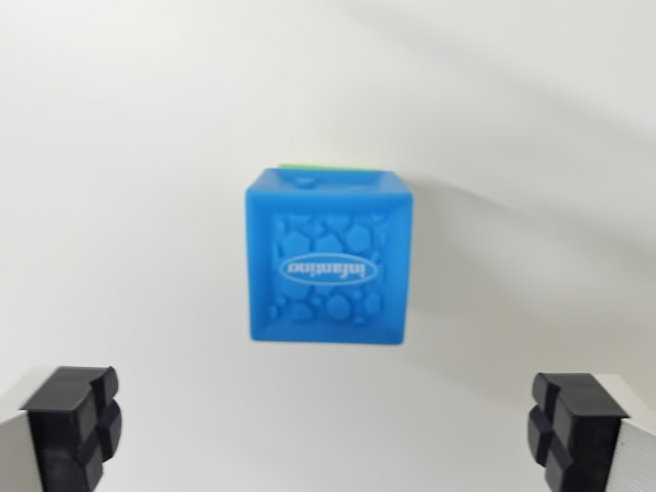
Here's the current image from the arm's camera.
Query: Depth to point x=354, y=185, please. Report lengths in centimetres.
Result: 19.1 cm
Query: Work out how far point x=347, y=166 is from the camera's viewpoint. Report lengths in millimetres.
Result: 261 mm
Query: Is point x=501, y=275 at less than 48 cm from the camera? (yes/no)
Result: Yes
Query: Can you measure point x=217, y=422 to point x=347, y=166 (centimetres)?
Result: 16.6 cm
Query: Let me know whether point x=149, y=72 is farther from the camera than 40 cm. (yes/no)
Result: No
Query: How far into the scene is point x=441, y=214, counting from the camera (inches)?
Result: 10.5 in
